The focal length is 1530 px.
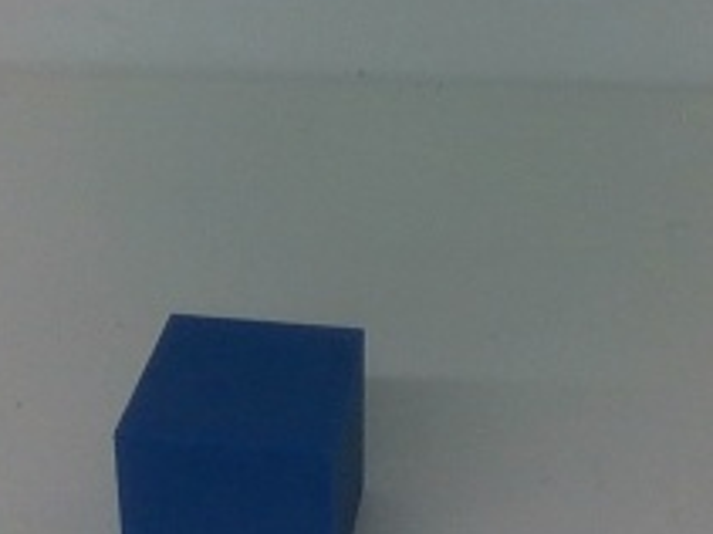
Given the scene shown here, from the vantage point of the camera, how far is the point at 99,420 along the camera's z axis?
0.442m

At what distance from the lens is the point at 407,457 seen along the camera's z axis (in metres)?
0.426

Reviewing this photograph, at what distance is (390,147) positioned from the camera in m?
0.589

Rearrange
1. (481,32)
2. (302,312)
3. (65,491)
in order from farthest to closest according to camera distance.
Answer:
1. (481,32)
2. (302,312)
3. (65,491)

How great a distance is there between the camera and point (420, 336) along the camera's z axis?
0.478 metres

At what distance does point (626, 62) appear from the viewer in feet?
2.077

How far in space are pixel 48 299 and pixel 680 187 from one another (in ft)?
0.756

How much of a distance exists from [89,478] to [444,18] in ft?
0.933

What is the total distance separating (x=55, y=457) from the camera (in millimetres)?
428

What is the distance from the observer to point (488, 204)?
551 mm

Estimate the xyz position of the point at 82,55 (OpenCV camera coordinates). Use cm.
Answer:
(-11.6, -9.0, 65.1)

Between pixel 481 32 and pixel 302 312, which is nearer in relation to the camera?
pixel 302 312

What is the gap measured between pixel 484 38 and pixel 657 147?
0.092 meters

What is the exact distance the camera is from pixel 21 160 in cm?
58.3

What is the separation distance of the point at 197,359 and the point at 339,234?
16.5cm

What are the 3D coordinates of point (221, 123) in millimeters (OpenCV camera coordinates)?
(-54, -57, 608)

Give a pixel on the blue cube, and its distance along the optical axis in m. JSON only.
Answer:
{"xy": [241, 464], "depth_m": 0.348}
